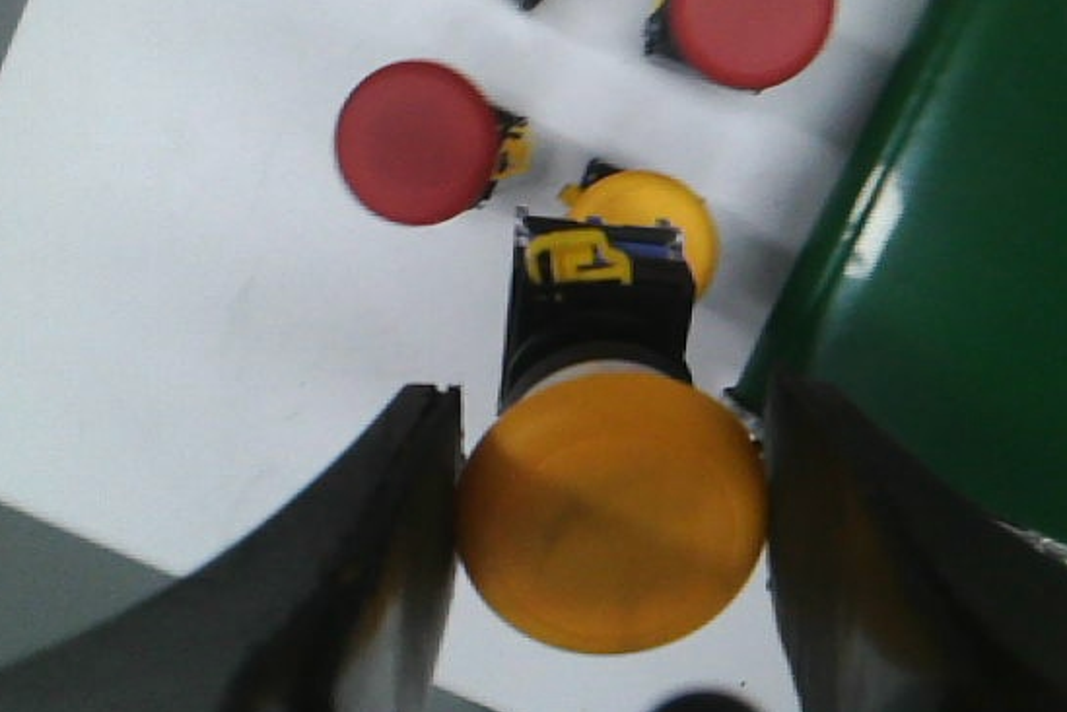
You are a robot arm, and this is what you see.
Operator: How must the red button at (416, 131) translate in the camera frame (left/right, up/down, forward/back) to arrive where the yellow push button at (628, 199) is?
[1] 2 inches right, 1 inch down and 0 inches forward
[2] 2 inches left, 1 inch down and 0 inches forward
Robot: 1
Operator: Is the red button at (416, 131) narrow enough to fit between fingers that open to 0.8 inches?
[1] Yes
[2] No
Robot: 2
